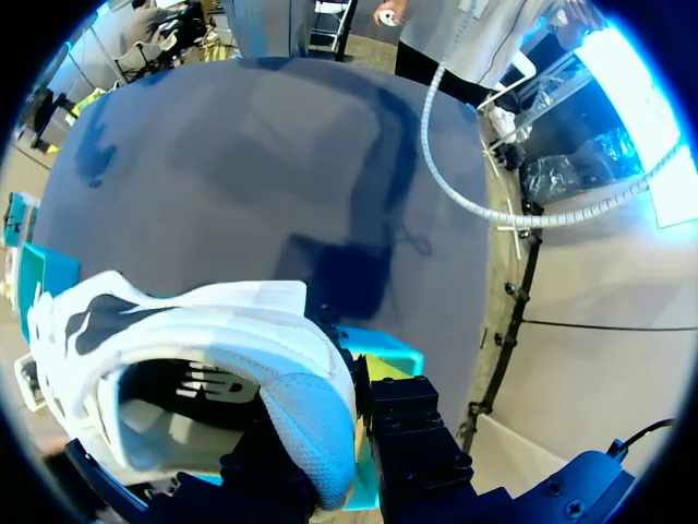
The nearer to the camera, of the surface at x=529, y=189 and the surface at x=287, y=120, is the surface at x=287, y=120.
The direct distance between the surface at x=529, y=189 and the surface at x=422, y=286 works out to 1786 millimetres.
Looking through the camera, the surface at x=425, y=250 is about 422 millimetres away.
The camera is separated from the surface at x=422, y=286 by 414 millimetres.
As far as I can tell, the surface at x=333, y=234 is 395 millimetres from the camera.
The surface at x=408, y=322 sits 403 millimetres from the camera.
The surface at x=266, y=106 has a depth from the camera of 397 millimetres.
